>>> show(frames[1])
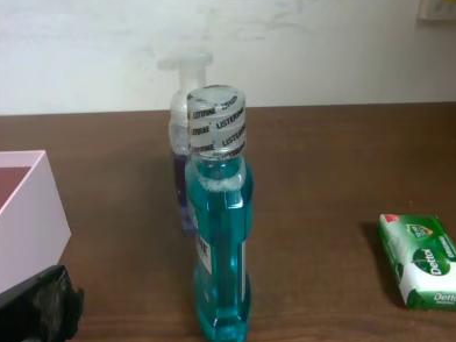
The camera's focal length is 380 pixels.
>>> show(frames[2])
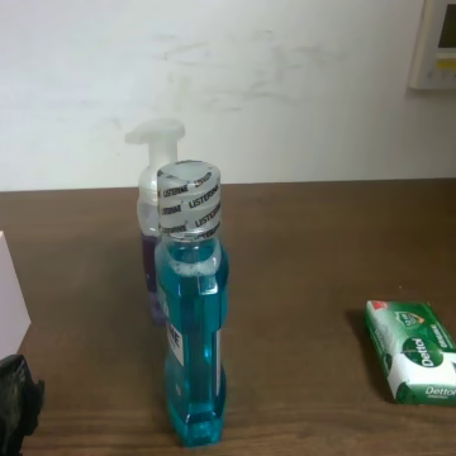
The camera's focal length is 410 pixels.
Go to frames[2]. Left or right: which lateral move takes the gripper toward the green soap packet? right
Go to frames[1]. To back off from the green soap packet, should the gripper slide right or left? left
